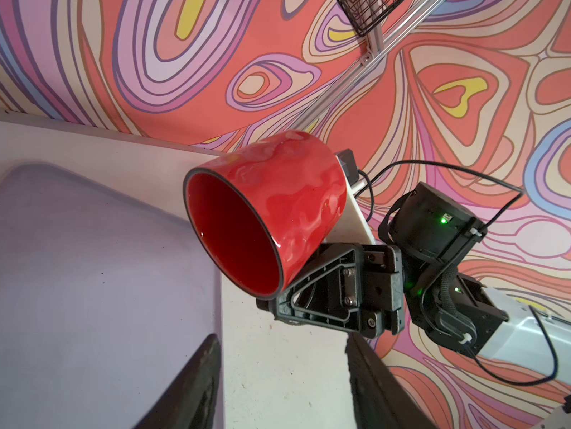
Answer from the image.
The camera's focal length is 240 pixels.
* **the spot at pixel (436, 336) camera range:** 24.9 cm.
* **farther target (the spot at pixel (23, 166), the spot at pixel (403, 137)):** The spot at pixel (403, 137).
* **the spot at pixel (336, 299) observed depth:** 19.6 cm.
* **the spot at pixel (403, 137) to the spot at pixel (336, 299) dist:** 59.8 cm.
* **the spot at pixel (526, 127) distance to camera:** 54.3 cm.
* **the spot at pixel (540, 243) distance from the spot at pixel (526, 127):** 24.7 cm.
